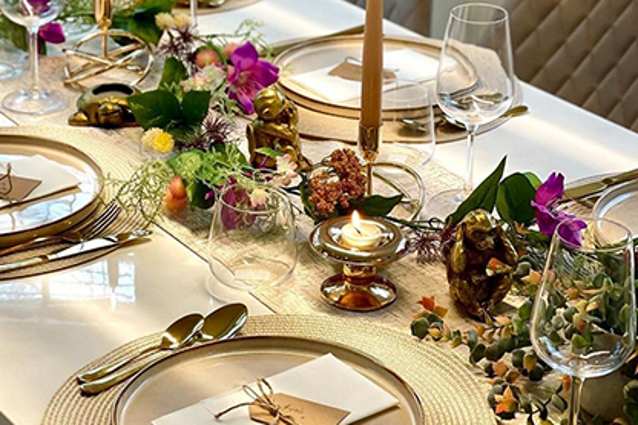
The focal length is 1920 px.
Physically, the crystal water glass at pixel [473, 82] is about 0.22 m in length.
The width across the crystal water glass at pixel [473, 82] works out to 0.08 m.
